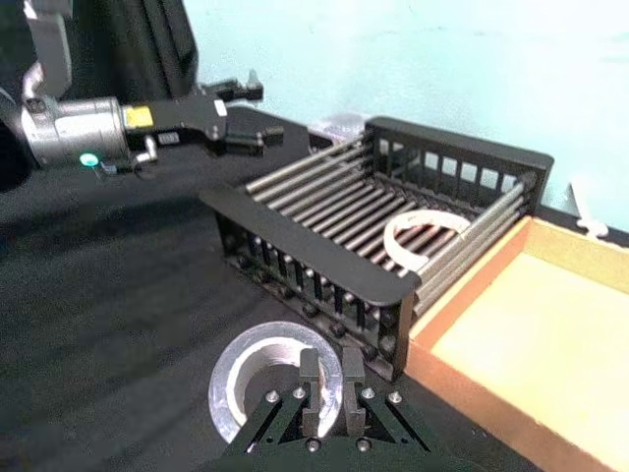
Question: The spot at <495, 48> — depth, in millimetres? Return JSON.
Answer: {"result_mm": 433}

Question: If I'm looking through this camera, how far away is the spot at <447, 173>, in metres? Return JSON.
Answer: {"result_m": 0.535}

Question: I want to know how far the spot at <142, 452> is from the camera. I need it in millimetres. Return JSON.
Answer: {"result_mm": 247}

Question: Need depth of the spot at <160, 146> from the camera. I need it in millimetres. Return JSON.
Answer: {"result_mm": 379}

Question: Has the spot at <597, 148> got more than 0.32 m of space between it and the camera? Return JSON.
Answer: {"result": true}

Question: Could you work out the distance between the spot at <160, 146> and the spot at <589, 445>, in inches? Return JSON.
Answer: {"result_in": 16.2}

